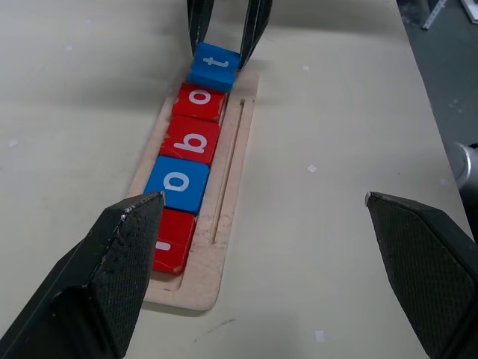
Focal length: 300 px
For my lab report, what is the width of the blue block at pixel (181, 179)?

1.2 inches

